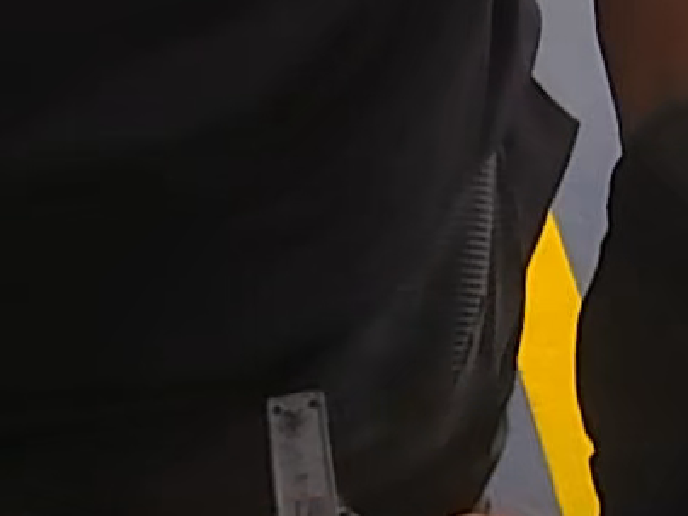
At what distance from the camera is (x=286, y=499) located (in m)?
0.342

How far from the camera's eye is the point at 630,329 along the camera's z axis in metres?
0.243

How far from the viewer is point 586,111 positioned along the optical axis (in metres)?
0.561

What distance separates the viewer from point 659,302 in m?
0.236

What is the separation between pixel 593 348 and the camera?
25.8 cm

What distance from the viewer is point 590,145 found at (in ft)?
1.848

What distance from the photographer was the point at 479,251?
1.548ft

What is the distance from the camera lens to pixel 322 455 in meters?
0.349

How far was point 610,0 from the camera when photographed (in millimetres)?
304
